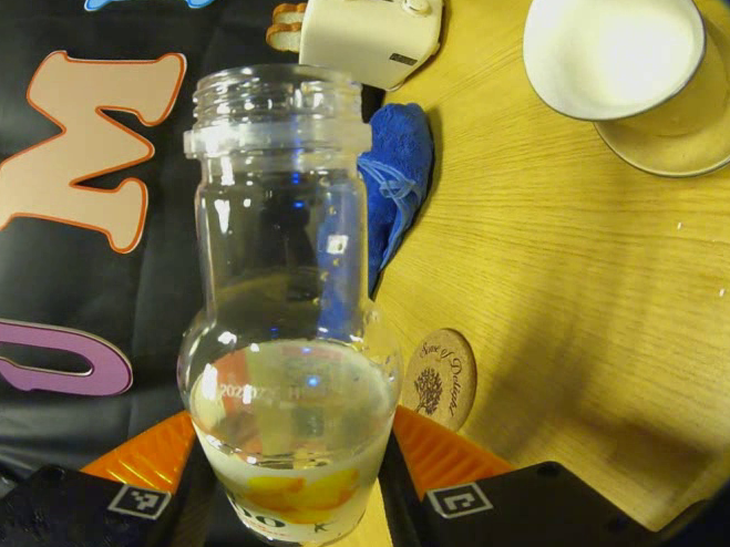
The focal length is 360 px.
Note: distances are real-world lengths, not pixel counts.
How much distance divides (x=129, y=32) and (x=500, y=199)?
616 millimetres

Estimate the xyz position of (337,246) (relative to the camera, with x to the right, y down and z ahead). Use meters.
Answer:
(-0.006, -0.007, 0.080)

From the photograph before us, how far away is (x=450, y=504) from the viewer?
0.225 ft

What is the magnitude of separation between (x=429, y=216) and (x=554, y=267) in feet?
0.53

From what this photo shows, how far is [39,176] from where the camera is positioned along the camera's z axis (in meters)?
0.35

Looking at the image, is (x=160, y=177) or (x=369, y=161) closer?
(x=369, y=161)

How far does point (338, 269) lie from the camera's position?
0.08 m

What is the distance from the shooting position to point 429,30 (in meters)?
0.30

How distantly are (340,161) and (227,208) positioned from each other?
0.03 meters

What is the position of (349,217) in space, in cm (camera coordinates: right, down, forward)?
(-0.3, -1.5, 8.1)

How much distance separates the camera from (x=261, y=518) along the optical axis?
0.09 metres

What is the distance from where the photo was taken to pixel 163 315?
1.568ft

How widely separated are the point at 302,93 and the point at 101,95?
0.55 m

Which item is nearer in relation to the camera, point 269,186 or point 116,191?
point 269,186

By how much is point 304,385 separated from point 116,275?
0.51 m

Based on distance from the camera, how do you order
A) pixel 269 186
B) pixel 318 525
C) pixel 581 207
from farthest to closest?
pixel 581 207 → pixel 318 525 → pixel 269 186

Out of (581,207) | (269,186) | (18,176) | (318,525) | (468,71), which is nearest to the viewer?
(269,186)

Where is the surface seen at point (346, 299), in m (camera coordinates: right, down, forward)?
(-0.004, 0.007, 0.084)

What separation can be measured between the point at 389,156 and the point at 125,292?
0.44 m

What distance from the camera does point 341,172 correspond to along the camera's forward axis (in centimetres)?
7.8

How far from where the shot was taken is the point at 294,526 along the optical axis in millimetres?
89

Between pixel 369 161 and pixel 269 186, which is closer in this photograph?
pixel 269 186

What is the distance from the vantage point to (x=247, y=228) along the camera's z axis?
0.237ft
